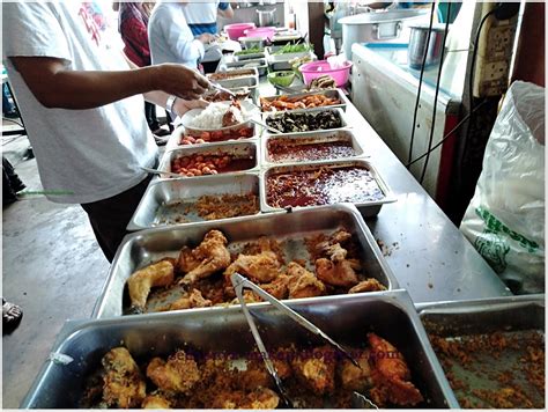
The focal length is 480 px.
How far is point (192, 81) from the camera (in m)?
1.108
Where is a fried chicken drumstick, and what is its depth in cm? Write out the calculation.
Location: (204, 258)
Endpoints: (179, 280), (227, 241)
Span in the image = sqrt((227 - 179)^2 + (280 - 241)^2) = 62 px
True span: about 11.3 cm
Depth = focal length * true span / span in the image = 480 * 11.3 / 62 = 87.5 cm
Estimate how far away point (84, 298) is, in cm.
172.2
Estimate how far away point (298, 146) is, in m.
1.340
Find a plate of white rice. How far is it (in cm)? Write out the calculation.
Location: (216, 116)
Endpoints: (182, 122), (257, 109)
Span in the image = sqrt((257 - 182)^2 + (122 - 109)^2) = 76 px
True span: about 23.0 cm
Depth = focal length * true span / span in the image = 480 * 23.0 / 76 = 145.3 cm
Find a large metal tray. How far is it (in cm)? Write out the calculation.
Location: (236, 238)
Endpoints: (113, 262), (368, 229)
Span in the image = sqrt((368 - 113)^2 + (262 - 229)^2) = 257 px
True span: about 50.4 cm
Depth = focal length * true span / span in the image = 480 * 50.4 / 257 = 94.1 cm
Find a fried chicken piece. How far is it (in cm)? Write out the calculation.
Location: (391, 375)
Endpoints: (371, 333), (405, 405)
Span in the image = sqrt((405 - 371)^2 + (405 - 333)^2) = 80 px
True span: about 11.0 cm
Depth = focal length * true span / span in the image = 480 * 11.0 / 80 = 66.0 cm
